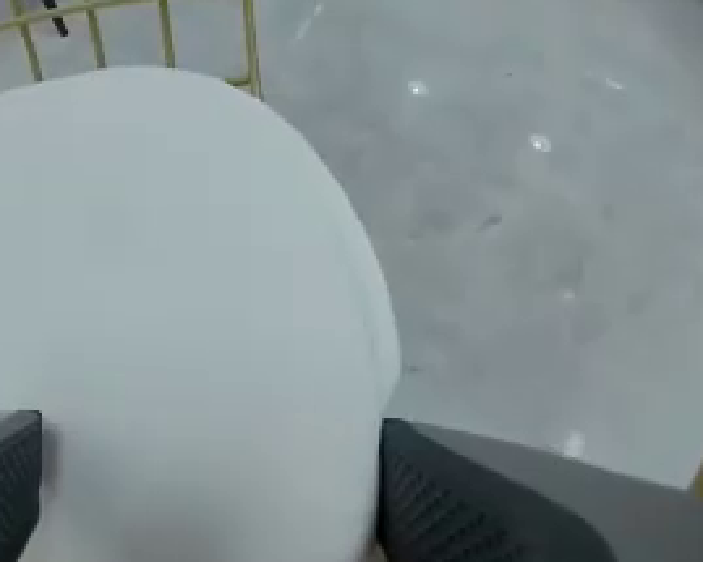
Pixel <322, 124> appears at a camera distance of 732 millimetres.
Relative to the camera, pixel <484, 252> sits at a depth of 693 millimetres.
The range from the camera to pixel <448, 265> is 670 millimetres.
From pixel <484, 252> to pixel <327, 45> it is 560 millimetres.
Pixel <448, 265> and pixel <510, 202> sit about 192 millimetres from each other.
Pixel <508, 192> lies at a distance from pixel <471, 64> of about 349 millimetres.
